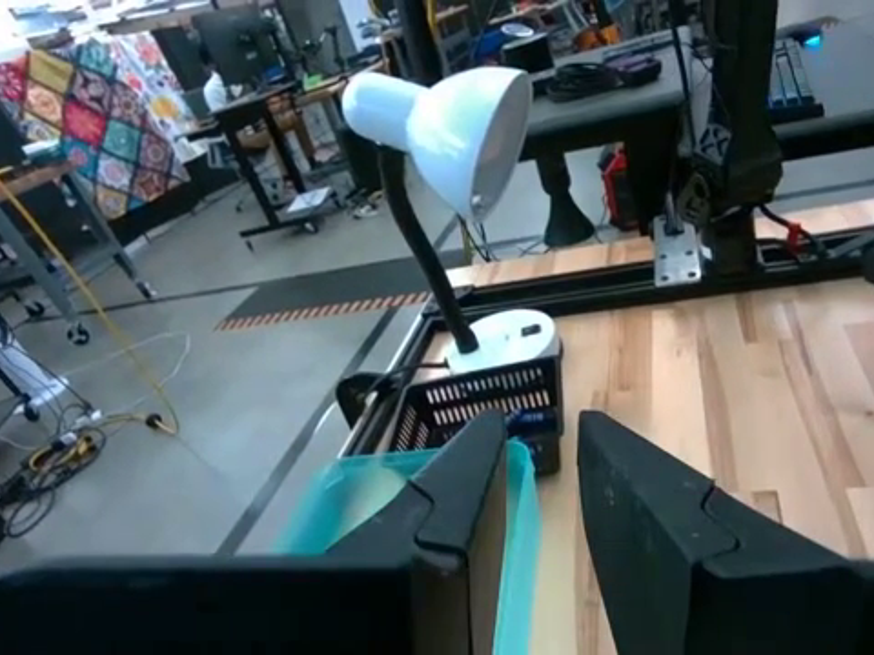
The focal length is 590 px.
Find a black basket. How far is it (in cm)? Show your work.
Location: (518, 390)
Endpoints: (402, 406), (562, 416)
Apparent size = √((562 - 402)² + (416 - 406)²) = 160 px
Physical size ≈ 15.8 cm
Depth = focal length · physical size / apparent size = 590 · 15.8 / 160 = 58.3 cm
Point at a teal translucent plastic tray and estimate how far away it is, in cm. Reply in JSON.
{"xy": [357, 484], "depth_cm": 49.6}
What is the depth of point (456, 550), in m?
0.059
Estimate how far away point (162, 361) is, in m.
3.137
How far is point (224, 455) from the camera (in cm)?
223.4
